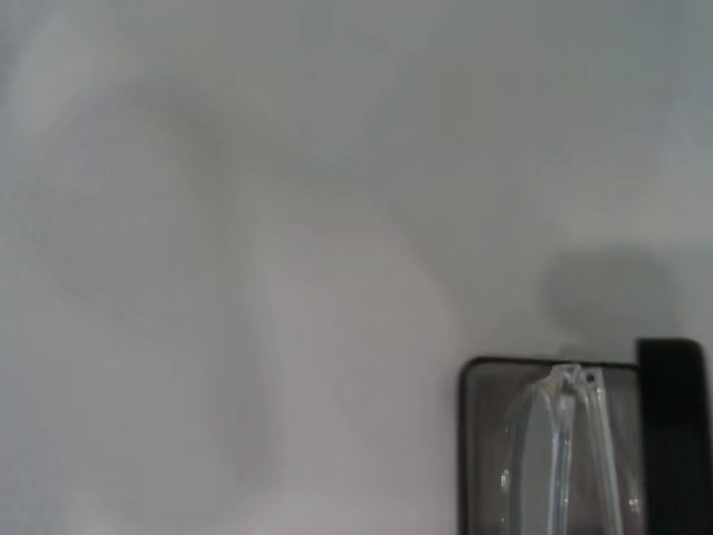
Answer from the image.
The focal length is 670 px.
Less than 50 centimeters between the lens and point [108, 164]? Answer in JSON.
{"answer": true}
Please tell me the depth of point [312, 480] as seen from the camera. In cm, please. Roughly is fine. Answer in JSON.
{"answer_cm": 25}
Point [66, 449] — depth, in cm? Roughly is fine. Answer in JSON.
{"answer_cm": 26}
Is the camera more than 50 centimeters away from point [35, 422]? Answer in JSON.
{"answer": false}
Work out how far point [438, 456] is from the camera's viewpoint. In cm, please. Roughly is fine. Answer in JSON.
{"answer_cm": 26}
